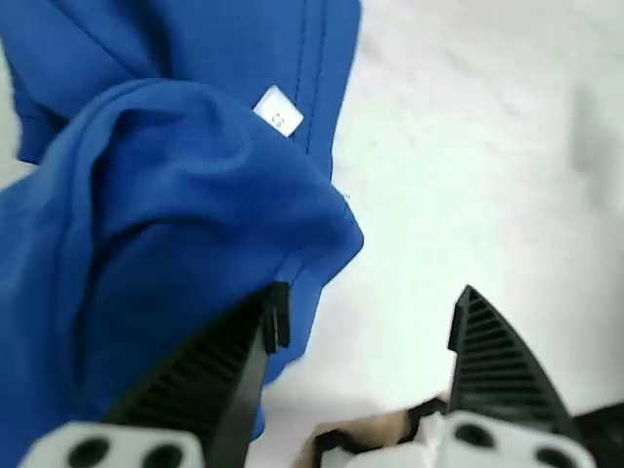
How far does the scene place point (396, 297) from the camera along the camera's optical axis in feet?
0.667

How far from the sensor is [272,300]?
125mm

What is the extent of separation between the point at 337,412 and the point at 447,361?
63mm

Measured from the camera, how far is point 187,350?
0.100 metres

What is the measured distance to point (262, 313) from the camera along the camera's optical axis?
119mm

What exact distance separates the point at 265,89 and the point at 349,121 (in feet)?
0.116

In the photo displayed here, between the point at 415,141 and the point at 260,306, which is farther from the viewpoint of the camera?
the point at 415,141

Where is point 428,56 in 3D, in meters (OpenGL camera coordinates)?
(0.044, 0.067, -0.165)

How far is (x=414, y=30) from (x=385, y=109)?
0.096 ft

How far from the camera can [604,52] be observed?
165mm

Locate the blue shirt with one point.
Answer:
(176, 195)

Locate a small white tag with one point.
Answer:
[278, 109]

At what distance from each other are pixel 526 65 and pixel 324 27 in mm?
78

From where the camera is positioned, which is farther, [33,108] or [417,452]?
[417,452]

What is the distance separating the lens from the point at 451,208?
7.36 inches

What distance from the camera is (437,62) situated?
166 mm

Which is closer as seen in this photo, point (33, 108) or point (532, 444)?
point (532, 444)

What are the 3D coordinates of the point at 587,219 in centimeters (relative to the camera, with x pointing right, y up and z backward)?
(11.8, 0.6, -18.9)

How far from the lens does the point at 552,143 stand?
177mm
